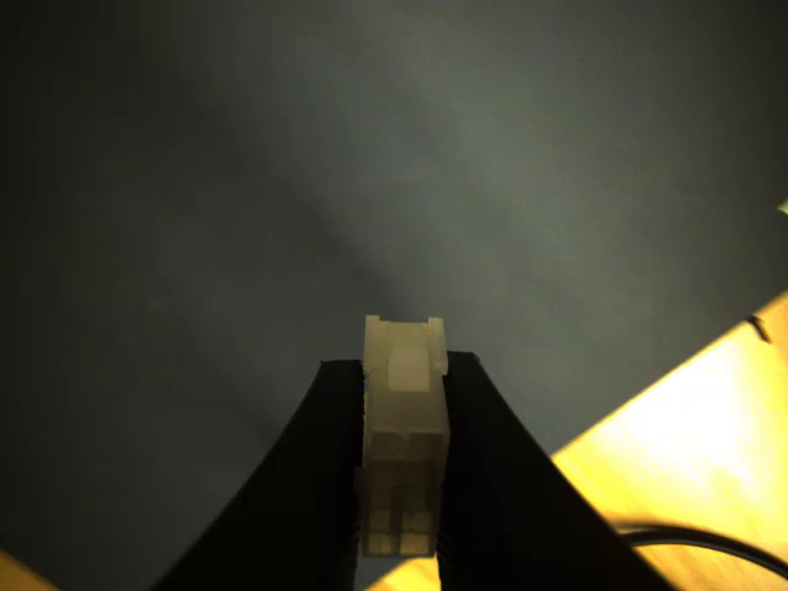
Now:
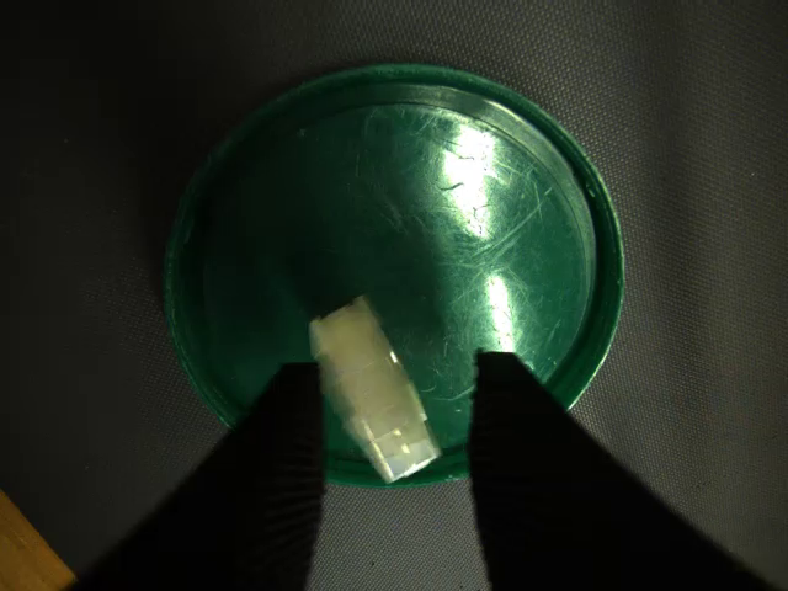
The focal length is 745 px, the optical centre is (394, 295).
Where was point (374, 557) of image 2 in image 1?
out of view
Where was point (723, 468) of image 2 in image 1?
out of view
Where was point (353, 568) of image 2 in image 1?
out of view
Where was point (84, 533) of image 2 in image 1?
out of view
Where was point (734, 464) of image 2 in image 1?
out of view
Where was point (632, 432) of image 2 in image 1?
out of view
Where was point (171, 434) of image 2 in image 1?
out of view
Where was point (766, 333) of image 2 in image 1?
out of view
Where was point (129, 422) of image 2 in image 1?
out of view
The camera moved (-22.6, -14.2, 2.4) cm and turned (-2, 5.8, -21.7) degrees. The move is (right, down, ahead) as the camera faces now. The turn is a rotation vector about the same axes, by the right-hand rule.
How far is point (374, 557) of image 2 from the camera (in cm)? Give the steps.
Same point in image 1: out of view, so can't triangulate
Depth ≈ 18.2 cm
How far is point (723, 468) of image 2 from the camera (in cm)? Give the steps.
Same point in image 1: out of view, so can't triangulate
Depth ≈ 18.0 cm
